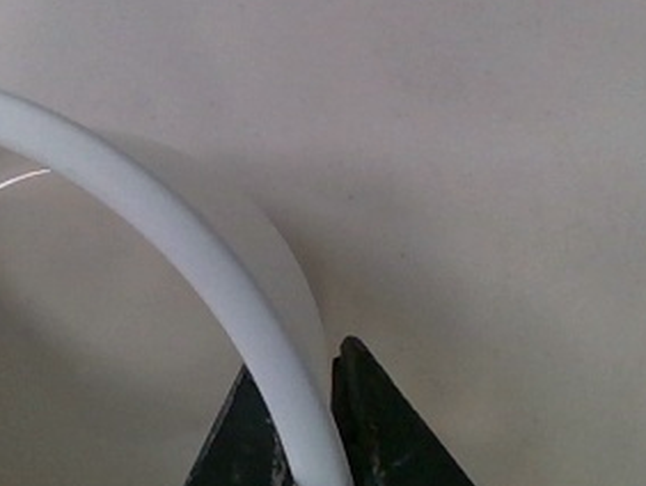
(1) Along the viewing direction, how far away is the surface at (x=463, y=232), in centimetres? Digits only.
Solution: 17.9
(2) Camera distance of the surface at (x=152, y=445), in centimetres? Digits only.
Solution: 17.1
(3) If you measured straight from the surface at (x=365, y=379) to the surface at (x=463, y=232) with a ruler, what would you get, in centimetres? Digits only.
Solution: 9.1
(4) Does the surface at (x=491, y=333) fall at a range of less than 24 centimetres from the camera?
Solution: yes
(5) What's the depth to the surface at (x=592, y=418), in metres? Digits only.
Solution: 0.181
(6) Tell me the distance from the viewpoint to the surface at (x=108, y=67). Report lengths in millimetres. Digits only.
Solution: 173
